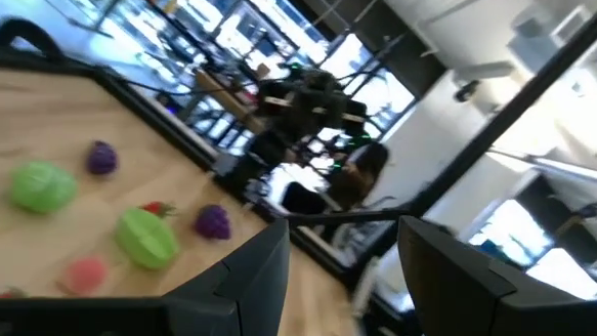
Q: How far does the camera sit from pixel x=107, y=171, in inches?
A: Pixel x=107, y=171 sits about 17.4 in away.
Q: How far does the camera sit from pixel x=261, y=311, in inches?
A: Pixel x=261, y=311 sits about 2.8 in away.
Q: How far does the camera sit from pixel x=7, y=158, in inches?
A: Pixel x=7, y=158 sits about 13.9 in away.
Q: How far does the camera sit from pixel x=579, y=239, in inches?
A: Pixel x=579, y=239 sits about 160.0 in away.
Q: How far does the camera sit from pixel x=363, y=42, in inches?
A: Pixel x=363, y=42 sits about 175.7 in away.
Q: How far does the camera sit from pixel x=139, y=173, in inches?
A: Pixel x=139, y=173 sits about 20.7 in away.
